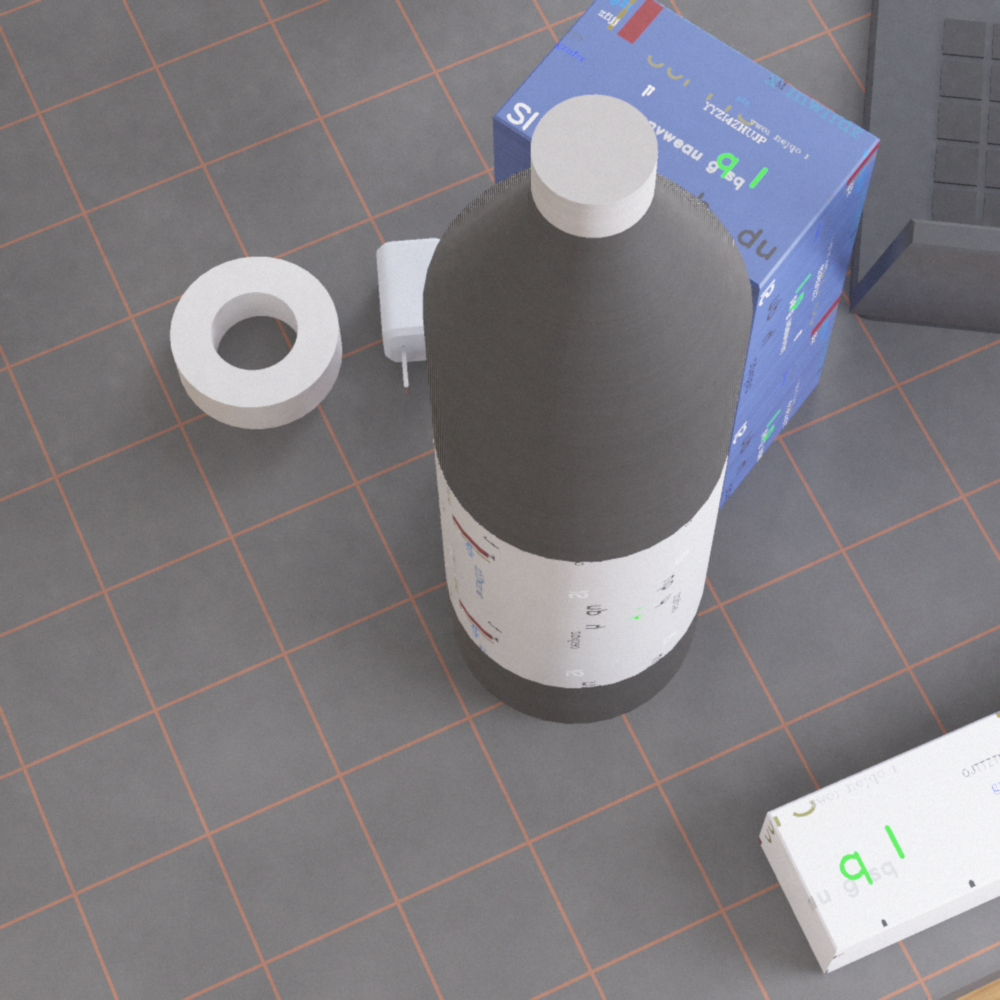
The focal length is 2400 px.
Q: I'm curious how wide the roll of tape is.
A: 6.0 centimetres.
